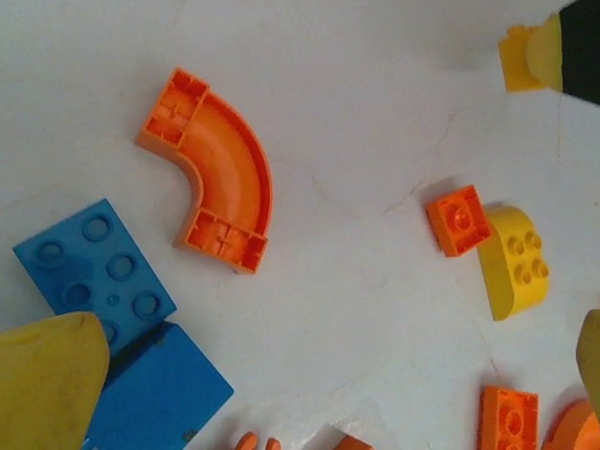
Always grabbing the rightmost remaining item in view, which of the orange arch @ (218,167) or the small orange brick @ (458,220) gets picked second? Return JSON. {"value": "the orange arch"}
Suppose the picture is mirrored top-to-bottom. Is the rounded yellow brick @ (517,259) then to the right or left of the orange arch @ (218,167)? Return JSON. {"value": "right"}
